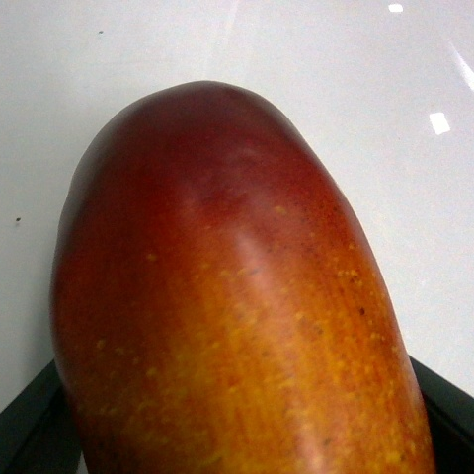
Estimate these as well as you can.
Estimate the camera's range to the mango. 0.058 m.
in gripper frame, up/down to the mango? Up 0.034 m.
